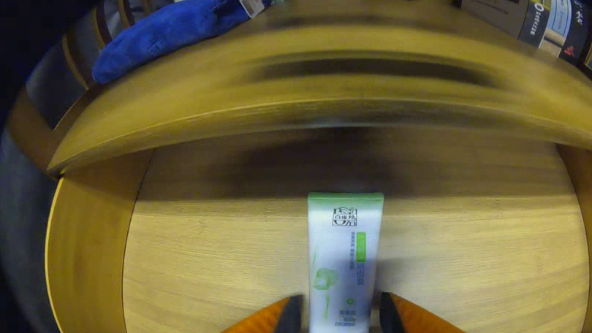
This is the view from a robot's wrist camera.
Depth comparison of the flat white plastic tube located at [343, 278] and the spot at pixel [498, 170]: the farther is the spot at pixel [498, 170].
From the spot at pixel [497, 97] to the flat white plastic tube located at [343, 278] it is 14.4cm.
The straight-line distance between the spot at pixel [502, 253] and the countertop located at [334, 52] is 20.4cm.
The countertop located at [334, 52] sits 11.2cm from the camera.
The spot at pixel [314, 45] is at a depth of 12.2cm.
Ranking the spot at pixel [502, 253] and the spot at pixel [497, 97] by depth, the farther comes out as the spot at pixel [502, 253].
The spot at pixel [472, 272] appears at a camera distance of 12.5cm.
